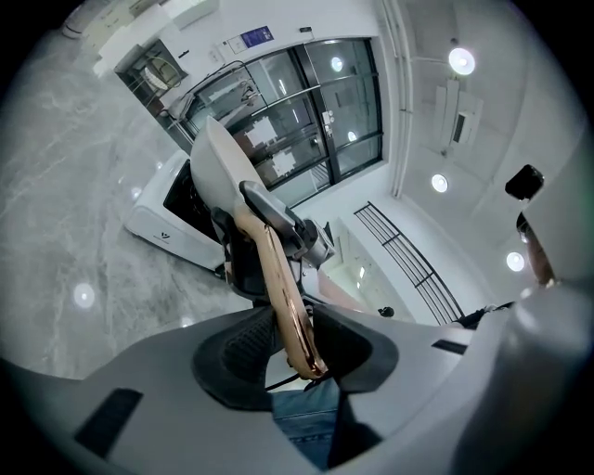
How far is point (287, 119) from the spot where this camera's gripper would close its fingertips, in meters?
3.29

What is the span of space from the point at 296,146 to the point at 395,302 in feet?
15.95

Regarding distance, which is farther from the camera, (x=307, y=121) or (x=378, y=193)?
(x=378, y=193)

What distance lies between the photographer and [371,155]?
145.81 inches

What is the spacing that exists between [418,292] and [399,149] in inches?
158.22

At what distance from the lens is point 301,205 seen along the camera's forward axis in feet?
12.90

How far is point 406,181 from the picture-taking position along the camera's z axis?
3932 millimetres

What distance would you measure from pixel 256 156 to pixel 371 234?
12.563ft

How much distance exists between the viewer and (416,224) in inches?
143.32

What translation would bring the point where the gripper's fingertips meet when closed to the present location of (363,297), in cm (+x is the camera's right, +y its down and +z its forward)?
(315.1, 268.5, 563.8)

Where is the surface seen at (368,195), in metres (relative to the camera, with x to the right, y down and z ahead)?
(2.534, -1.441, 4.324)

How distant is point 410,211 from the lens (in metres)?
3.93

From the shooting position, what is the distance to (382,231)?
393.2 centimetres

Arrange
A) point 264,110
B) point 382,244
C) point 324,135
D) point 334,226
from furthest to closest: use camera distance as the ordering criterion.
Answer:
point 334,226, point 382,244, point 324,135, point 264,110

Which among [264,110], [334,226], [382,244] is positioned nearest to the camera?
[264,110]

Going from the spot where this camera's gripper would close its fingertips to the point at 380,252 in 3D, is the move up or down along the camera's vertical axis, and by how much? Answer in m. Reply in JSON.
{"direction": "down", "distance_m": 0.384}

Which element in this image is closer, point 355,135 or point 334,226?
point 355,135

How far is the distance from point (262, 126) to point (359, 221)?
384.8cm

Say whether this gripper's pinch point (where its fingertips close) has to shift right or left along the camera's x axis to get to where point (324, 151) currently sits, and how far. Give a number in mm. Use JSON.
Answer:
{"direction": "right", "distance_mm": 743}

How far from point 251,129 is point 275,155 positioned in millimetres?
748

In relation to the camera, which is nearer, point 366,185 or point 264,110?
point 264,110

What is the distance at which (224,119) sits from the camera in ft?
5.53

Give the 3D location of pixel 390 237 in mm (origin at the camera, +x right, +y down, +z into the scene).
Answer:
(2894, 11, 3745)

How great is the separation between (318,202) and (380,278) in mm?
2915

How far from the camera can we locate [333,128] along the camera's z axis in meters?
2.80

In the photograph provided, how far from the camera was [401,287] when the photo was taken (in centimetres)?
299.7

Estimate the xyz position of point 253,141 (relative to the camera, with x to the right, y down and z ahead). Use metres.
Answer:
(-0.815, -1.948, 2.451)
